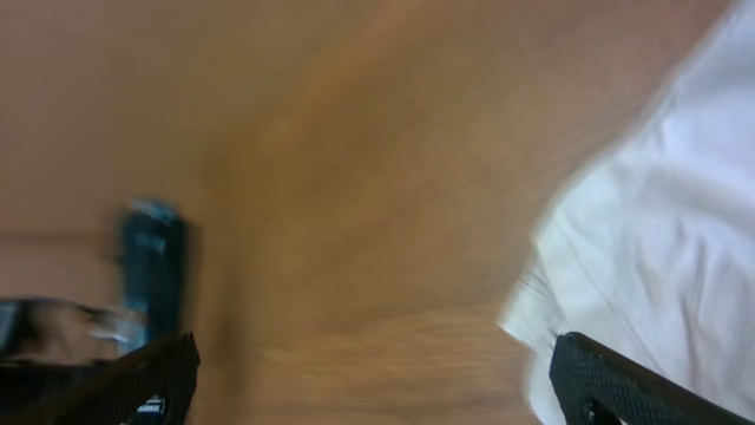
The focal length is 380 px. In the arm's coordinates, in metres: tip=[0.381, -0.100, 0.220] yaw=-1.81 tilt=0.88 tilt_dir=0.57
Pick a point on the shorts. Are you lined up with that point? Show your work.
Shorts: at (661, 213)
Where the gripper would land if lowered vertically: (591, 294)
Error right in the picture: about 0.044 m
Error up in the picture: about 0.055 m
Picture right, in the arm's axes = (cos(yaw), sin(yaw)) = (cos(-1.81), sin(-1.81)) = (-0.237, -0.972)
Picture up, in the arm's axes = (-sin(yaw), cos(yaw)) = (0.972, -0.237)
Move = error right * picture right + error up * picture up = 0.044 * (-0.237, -0.972) + 0.055 * (0.972, -0.237) = (0.043, -0.056) m
Target = tip + move = (0.381, -0.100) + (0.043, -0.056) = (0.424, -0.156) m
Distance to move = sqrt(0.043^2 + (-0.056)^2) = 0.071 m
Lined up (within 0.02 m)? 0.071 >= 0.02, so no
